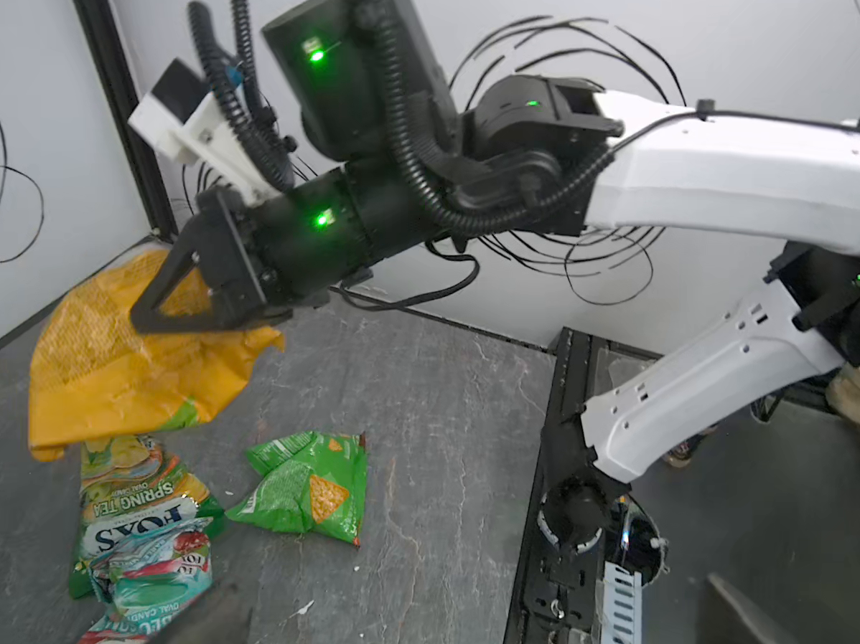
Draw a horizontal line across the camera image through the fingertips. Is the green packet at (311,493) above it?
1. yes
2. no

1. yes

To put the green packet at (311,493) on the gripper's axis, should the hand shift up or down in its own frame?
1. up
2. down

2. down

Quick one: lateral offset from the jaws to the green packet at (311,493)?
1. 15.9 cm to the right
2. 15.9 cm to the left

2. 15.9 cm to the left

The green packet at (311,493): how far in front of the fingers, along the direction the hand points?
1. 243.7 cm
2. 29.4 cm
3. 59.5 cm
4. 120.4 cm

2. 29.4 cm

